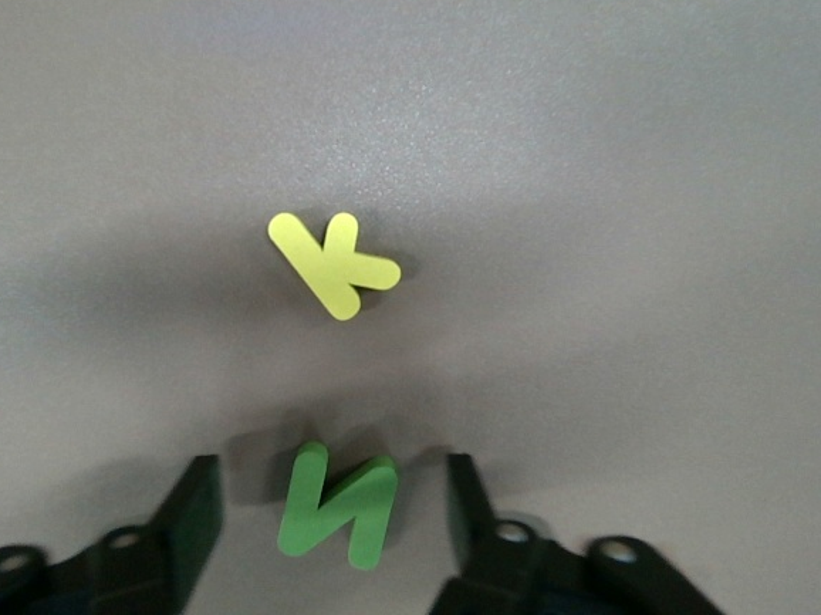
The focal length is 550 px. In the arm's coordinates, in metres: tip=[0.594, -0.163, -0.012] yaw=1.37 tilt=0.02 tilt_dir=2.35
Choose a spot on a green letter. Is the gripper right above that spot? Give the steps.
Green letter: pixel (338, 504)
Spot straight below the gripper: (333, 476)
Offset right in the image ≈ 0.002 m
Offset up in the image ≈ -0.003 m
Image right, in the arm's axes = (cos(yaw), sin(yaw)) = (cos(1.37), sin(1.37)) = (0.199, 0.980)
Image up, in the arm's axes = (-sin(yaw), cos(yaw)) = (-0.980, 0.199)
Move = offset right × image right + offset up × image up = 0.002 × (0.199, 0.980) + (-0.003) × (-0.980, 0.199) = (0.003, 0.001) m
Target = tip + move = (0.594, -0.163) + (0.003, 0.001) = (0.597, -0.162) m
Length of the move = √(0.003² + 0.001²) = 0.003 m
Lined up (within 0.02 m)? 0.003 < 0.02, so yes
